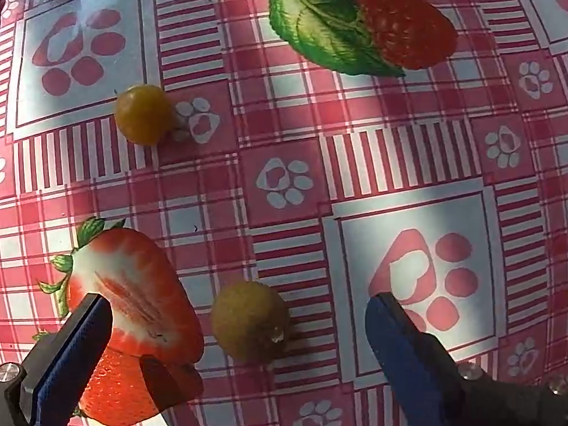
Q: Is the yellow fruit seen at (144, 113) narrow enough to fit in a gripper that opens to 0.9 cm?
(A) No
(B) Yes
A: (A) No
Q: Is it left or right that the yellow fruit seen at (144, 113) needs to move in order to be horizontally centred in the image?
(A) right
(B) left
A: (A) right
